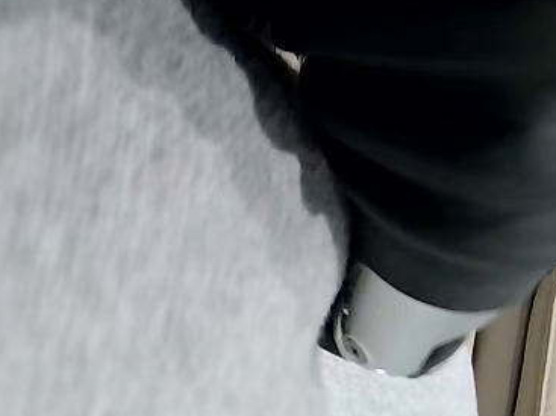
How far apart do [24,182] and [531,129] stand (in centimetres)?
6.2

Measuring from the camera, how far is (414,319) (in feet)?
0.29

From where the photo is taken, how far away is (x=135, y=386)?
6.1 centimetres

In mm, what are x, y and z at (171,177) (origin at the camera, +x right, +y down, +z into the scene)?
(-16, -5, 71)

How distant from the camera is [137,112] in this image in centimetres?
6.9

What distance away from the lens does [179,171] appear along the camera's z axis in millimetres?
72

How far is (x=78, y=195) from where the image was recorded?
6.0cm

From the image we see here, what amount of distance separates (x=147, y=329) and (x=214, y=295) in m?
0.01

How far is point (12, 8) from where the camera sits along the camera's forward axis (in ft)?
0.19

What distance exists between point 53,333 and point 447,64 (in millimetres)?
59

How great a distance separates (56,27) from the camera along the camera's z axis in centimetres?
6.2

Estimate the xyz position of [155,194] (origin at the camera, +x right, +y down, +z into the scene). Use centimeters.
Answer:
(-1.8, -0.2, 6.9)

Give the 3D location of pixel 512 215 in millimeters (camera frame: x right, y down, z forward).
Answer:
(33, 1, 72)

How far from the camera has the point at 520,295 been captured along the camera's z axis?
0.284 feet

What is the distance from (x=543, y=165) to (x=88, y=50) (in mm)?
61

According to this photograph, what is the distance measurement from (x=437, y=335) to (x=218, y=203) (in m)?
0.05

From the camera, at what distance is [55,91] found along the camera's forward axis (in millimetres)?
61

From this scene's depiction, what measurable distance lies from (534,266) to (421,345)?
25mm
